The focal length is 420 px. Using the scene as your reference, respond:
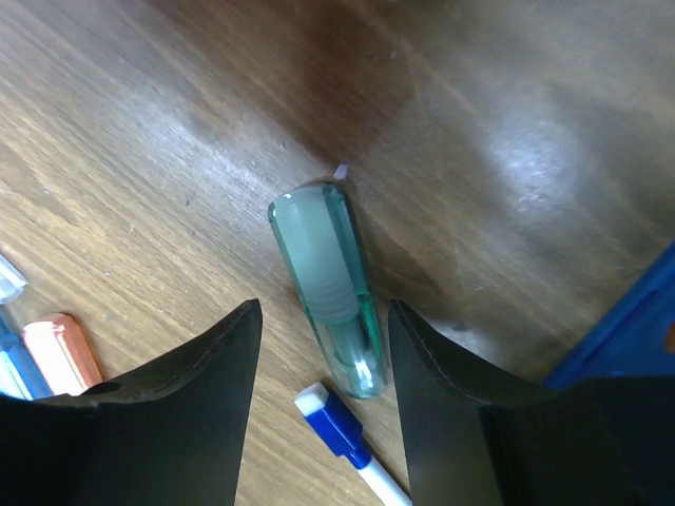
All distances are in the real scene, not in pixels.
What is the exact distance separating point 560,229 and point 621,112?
0.127 feet

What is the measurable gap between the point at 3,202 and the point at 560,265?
0.236 m

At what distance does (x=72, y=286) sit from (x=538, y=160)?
8.07 inches

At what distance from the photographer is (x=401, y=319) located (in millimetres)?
122

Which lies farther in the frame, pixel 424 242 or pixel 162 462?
pixel 424 242

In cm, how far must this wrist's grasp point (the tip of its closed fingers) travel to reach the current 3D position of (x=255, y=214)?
4.6

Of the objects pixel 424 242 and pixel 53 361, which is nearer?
pixel 424 242

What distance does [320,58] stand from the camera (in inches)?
5.43

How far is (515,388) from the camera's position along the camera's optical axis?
71 millimetres

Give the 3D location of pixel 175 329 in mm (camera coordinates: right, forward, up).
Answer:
(-75, 187, -34)

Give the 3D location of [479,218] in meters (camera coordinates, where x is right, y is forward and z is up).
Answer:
(0.048, 0.142, 0.013)

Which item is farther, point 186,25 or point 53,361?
point 53,361

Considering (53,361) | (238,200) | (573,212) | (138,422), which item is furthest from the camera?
(53,361)

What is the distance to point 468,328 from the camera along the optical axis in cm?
15.4

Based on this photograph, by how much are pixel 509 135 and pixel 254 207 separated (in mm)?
94

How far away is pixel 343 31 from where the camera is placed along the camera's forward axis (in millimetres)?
134

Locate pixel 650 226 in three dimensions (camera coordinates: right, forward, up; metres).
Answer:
(0.098, 0.130, 0.009)

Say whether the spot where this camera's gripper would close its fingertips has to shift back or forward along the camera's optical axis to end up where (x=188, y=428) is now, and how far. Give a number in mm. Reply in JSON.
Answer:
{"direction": "back", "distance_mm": 71}

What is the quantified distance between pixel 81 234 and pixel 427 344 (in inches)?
6.41

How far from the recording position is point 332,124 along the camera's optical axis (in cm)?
14.4

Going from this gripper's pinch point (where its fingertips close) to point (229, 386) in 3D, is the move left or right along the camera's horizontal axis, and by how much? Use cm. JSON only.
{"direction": "left", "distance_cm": 2.2}

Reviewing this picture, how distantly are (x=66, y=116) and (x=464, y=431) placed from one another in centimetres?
18.7

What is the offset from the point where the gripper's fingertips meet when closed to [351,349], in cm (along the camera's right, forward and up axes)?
(1.0, 0.4, -1.5)

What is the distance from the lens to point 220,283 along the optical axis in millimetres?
174

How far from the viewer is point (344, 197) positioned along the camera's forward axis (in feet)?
0.491

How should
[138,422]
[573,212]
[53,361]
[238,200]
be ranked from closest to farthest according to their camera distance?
[138,422], [573,212], [238,200], [53,361]

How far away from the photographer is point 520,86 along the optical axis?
12.7cm
